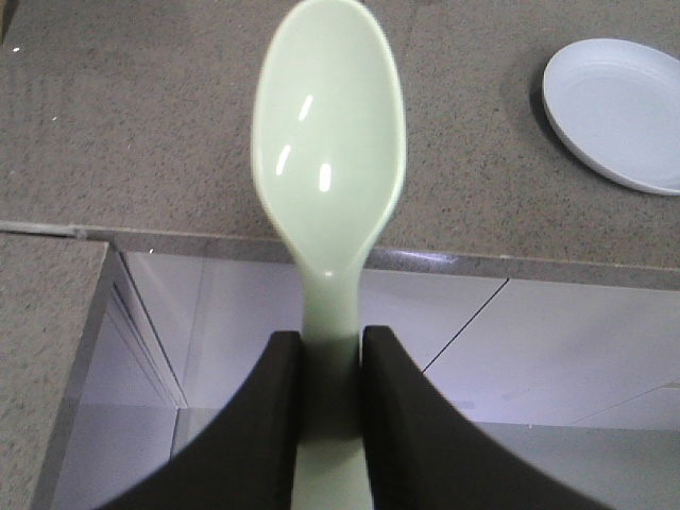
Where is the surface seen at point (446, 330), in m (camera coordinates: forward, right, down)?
(0.676, 0.152, 0.128)

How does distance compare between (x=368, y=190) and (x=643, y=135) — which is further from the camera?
(x=643, y=135)

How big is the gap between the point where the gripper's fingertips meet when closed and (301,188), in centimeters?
4.1

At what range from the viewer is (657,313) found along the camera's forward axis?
0.606 meters

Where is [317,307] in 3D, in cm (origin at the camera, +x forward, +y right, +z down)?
(11.7, -0.2, 1.7)

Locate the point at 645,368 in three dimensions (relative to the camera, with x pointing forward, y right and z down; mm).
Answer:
(779, 466, 202)

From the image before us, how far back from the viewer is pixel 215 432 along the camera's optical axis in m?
0.077

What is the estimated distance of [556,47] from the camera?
655mm

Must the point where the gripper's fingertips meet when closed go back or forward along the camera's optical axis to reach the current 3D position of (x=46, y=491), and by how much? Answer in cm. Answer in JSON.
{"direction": "forward", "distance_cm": 24.2}

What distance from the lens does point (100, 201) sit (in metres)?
0.469

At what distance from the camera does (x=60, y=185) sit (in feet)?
1.551

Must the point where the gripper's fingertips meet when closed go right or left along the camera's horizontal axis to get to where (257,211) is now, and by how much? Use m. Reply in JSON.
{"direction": "left", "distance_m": 0.065}

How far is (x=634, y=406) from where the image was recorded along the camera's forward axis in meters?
0.981

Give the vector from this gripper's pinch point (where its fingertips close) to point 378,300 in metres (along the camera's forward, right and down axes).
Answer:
(0.476, 0.057, 0.048)

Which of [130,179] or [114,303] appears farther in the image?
[114,303]

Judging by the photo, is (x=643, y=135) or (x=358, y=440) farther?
(x=643, y=135)

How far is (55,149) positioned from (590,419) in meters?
1.082

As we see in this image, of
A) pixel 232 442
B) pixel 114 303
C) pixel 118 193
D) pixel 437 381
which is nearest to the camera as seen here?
pixel 232 442

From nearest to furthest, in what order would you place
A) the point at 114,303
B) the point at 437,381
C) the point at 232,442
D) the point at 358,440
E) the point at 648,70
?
the point at 232,442, the point at 358,440, the point at 114,303, the point at 648,70, the point at 437,381

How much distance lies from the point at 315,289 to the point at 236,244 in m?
0.370

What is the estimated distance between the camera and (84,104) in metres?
0.523

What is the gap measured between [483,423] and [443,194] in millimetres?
877

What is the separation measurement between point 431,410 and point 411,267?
0.436 metres

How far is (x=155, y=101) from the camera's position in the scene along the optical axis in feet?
1.759

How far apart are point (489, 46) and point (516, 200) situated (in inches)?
8.96

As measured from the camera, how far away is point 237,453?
0.234 ft

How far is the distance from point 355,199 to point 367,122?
2.1cm
